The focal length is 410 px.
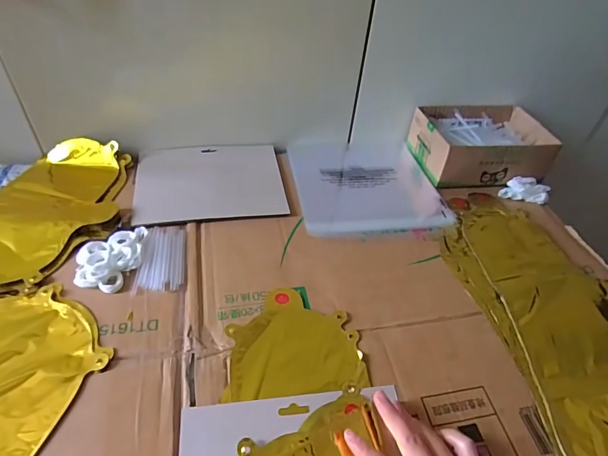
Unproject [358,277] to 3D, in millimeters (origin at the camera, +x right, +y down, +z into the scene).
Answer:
(63, 57, 474)

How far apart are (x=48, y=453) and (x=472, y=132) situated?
653mm

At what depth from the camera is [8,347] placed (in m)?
0.381

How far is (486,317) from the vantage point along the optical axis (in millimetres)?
448

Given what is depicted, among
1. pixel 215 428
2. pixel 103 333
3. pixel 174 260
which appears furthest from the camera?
pixel 174 260

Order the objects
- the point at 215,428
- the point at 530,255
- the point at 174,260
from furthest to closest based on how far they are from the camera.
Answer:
1. the point at 530,255
2. the point at 174,260
3. the point at 215,428

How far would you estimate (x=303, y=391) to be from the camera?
0.377 meters

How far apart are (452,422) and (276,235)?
0.915ft

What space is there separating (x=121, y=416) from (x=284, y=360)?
147 mm

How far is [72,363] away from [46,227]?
7.41 inches

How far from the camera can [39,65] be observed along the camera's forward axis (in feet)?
1.882

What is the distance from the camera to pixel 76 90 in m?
0.622

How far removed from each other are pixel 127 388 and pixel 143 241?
17.1cm

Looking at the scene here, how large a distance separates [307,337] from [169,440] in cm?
15.0

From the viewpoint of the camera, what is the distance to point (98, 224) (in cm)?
49.6

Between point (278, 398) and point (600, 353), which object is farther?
point (600, 353)

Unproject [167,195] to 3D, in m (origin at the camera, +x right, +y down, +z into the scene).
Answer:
(-0.185, -0.044, 0.557)

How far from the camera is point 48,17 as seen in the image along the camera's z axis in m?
0.562

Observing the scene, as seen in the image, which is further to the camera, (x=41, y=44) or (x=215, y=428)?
(x=41, y=44)

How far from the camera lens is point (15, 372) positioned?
0.366 metres

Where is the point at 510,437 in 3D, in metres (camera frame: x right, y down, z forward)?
(0.183, 0.186, 0.363)

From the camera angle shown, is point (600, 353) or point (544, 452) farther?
point (600, 353)

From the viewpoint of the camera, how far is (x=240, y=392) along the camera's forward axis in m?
0.372
